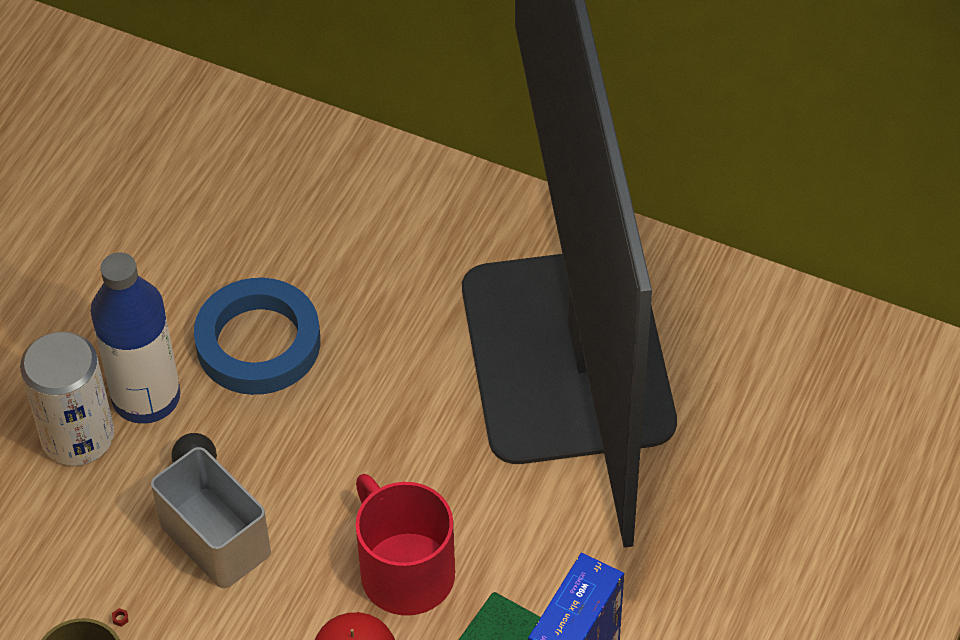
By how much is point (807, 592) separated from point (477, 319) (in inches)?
15.73

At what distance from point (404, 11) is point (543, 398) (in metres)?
1.41

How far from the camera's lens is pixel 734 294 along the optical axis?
2360 mm

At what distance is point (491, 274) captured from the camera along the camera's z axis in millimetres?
2364

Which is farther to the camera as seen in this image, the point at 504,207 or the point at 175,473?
the point at 504,207

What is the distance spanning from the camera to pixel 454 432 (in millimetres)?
2275

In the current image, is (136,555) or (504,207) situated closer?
(136,555)

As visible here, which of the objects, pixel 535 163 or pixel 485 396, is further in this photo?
pixel 535 163

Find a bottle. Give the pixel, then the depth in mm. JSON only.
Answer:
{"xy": [134, 343], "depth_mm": 2183}

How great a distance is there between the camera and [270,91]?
2.51 metres

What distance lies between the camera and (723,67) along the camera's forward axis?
11.542 feet

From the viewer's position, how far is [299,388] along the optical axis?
230.5cm

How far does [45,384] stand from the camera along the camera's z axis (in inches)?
85.17

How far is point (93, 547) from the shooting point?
221.1 cm

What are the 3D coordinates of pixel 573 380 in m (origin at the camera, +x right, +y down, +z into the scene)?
(0.084, 0.055, 2.294)

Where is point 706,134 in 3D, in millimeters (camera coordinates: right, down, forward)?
(307, -252, 3449)

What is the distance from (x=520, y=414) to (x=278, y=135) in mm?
407

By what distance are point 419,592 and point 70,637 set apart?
0.29 metres
